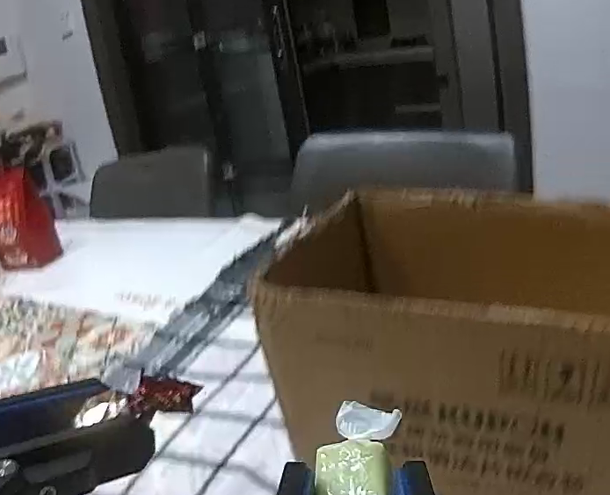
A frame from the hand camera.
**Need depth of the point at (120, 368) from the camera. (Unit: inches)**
Around 20.9 inches.

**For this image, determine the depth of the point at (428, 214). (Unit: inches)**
14.5 inches, roughly.

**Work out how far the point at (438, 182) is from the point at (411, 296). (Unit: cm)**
~37.4 centimetres

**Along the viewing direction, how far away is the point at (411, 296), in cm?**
Around 40.5 centimetres.

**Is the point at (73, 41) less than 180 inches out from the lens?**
Yep

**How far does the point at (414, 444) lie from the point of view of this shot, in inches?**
Roughly 10.8 inches.

